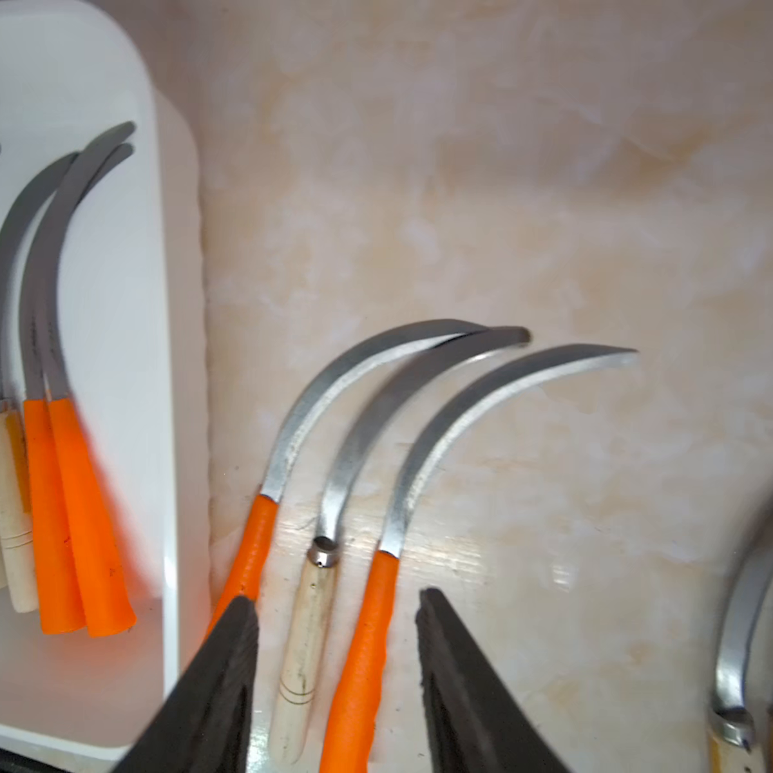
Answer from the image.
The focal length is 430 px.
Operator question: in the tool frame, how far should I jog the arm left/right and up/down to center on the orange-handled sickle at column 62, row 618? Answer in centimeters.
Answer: left by 18.5 and down by 17.7
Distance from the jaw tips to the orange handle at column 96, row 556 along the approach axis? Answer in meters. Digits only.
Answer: 0.140
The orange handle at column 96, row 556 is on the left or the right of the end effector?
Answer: left
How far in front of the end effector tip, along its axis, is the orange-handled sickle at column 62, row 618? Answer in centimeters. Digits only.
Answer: 12.7
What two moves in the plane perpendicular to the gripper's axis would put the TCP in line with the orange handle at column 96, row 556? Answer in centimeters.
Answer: left by 16.0 and down by 13.9
